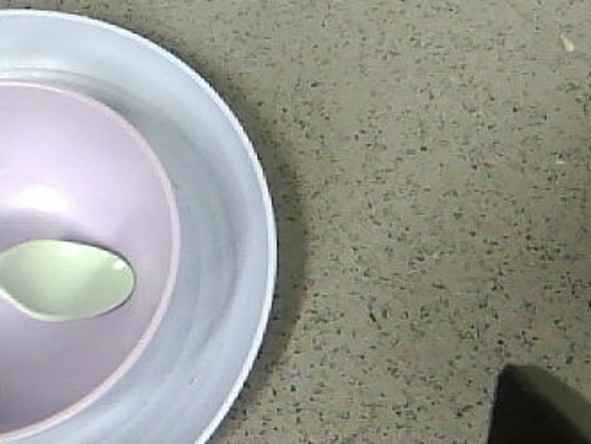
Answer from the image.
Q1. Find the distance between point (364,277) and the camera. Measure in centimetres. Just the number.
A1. 35.2

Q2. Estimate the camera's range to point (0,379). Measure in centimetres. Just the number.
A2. 32.4

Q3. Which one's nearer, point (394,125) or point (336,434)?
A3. point (336,434)

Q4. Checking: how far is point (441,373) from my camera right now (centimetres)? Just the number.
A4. 33.5

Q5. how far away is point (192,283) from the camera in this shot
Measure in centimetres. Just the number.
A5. 34.2

